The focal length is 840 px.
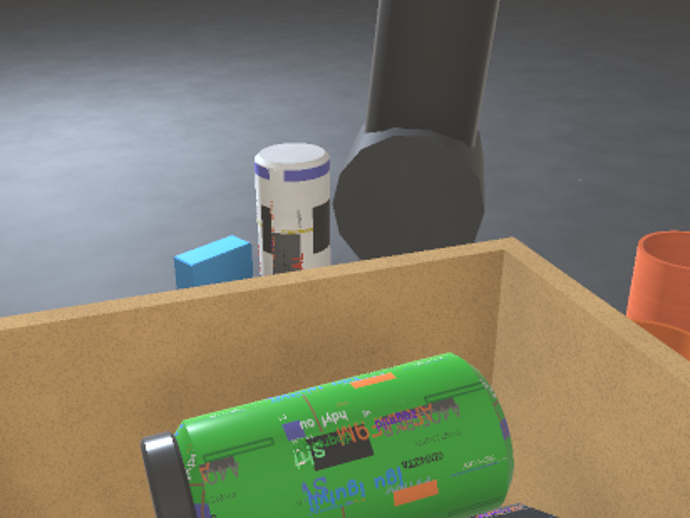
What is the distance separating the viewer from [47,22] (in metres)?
2.199

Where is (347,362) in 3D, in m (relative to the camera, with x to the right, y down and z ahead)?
(0.001, 0.053, 0.428)

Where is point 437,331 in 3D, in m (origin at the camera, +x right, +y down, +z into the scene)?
(0.048, 0.037, 0.439)

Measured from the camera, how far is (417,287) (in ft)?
1.391

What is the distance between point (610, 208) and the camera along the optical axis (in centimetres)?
94.8

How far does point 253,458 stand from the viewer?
0.330m

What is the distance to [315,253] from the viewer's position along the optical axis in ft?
2.469

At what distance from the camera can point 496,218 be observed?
0.924 m

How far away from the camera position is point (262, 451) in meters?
0.332

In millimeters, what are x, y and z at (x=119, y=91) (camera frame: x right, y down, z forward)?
(-401, -298, 1481)

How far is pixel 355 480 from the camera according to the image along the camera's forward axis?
336 millimetres

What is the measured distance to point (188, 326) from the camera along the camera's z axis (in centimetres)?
38.7
